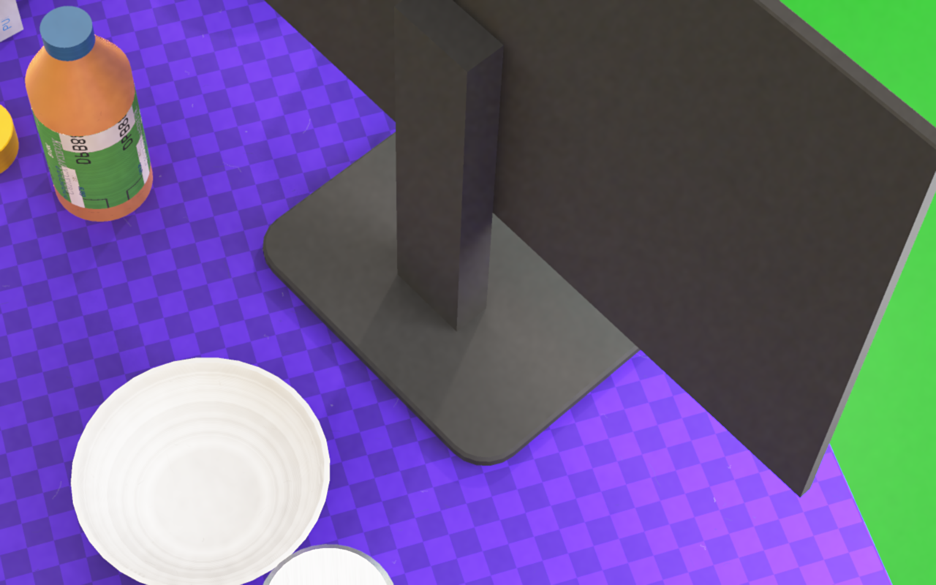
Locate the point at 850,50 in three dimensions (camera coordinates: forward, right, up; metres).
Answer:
(2.445, 0.469, 0.296)

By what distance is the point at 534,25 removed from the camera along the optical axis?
0.969 metres

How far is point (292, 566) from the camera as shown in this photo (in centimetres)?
104.3

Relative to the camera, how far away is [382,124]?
51.83 inches

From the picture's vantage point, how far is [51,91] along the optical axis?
46.05 inches

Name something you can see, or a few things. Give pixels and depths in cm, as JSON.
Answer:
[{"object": "bottle", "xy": [88, 118], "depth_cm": 117.7}, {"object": "monitor", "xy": [629, 192], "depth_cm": 99.9}]

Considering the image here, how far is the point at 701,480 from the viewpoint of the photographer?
3.918 ft

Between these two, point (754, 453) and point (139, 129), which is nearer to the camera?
point (754, 453)

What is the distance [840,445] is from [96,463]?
1.195 metres

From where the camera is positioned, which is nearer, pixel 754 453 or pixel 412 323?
pixel 754 453

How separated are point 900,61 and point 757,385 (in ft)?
4.945

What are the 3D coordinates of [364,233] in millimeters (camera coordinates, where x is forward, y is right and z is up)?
(1263, -66, 37)

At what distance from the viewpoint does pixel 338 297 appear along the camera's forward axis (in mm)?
1239

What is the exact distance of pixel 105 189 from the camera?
124.4 centimetres

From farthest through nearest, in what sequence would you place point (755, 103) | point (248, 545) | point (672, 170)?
point (248, 545)
point (672, 170)
point (755, 103)

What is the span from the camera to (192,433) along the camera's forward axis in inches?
47.04

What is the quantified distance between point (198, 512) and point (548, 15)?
39.4 centimetres

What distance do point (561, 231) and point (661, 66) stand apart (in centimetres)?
20.4
